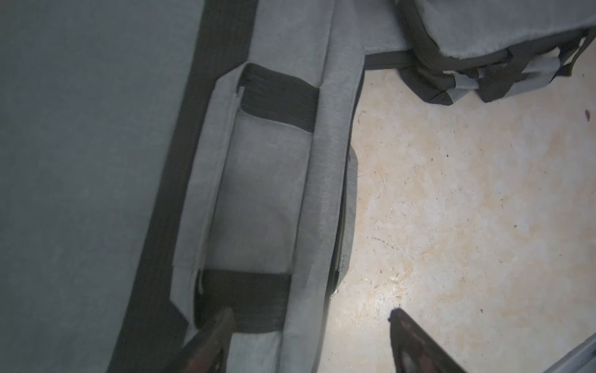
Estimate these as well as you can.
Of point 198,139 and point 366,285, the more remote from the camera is point 366,285.
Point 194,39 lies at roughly 136 millimeters from the camera.
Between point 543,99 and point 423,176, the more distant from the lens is point 543,99.
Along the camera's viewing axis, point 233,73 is 134 millimeters out.
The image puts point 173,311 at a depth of 128 millimeters.
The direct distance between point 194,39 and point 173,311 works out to 163 millimeters.
